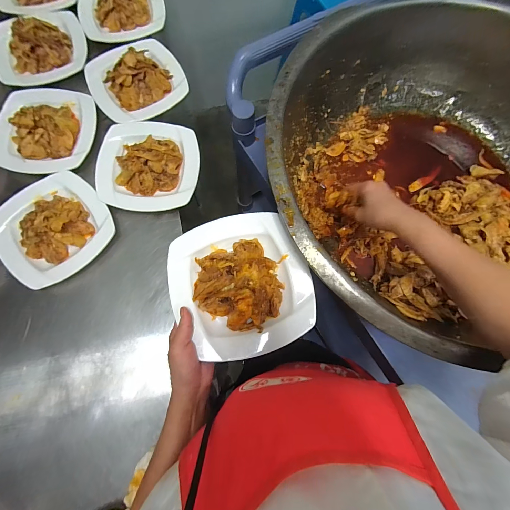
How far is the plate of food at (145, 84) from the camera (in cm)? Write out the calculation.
Endpoints: (95, 102), (178, 61)
True size ~ 20.3 cm
Size in pixels = sqrt((178 - 95)**2 + (102 - 61)**2) = 93 px
Focal length ~ 270 px
Depth = focal length * true size / size in pixels = 270 * 20.3 / 93 = 58.9 cm
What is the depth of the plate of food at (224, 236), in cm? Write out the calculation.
Endpoints: (167, 286), (313, 286)
True size ~ 21.3 cm
Size in pixels = 313 - 167 = 146 px
Depth = focal length * true size / size in pixels = 270 * 21.3 / 146 = 39.4 cm
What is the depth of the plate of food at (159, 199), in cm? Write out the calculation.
Endpoints: (95, 166), (200, 166)
True size ~ 21.5 cm
Size in pixels = 200 - 95 = 105 px
Depth = focal length * true size / size in pixels = 270 * 21.5 / 105 = 55.3 cm
